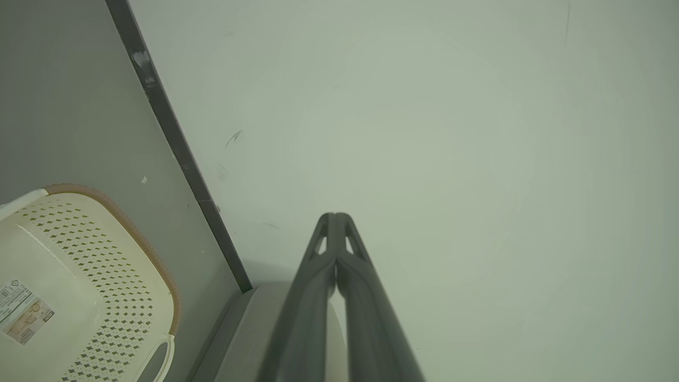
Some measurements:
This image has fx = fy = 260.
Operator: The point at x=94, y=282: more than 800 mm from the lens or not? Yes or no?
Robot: no
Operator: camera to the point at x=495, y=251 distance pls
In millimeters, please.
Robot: about 669 mm
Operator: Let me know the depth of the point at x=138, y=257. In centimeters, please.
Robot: about 39.0 cm
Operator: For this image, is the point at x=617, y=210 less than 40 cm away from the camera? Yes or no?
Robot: no
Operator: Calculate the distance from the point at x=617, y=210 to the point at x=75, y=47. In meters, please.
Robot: about 1.138 m
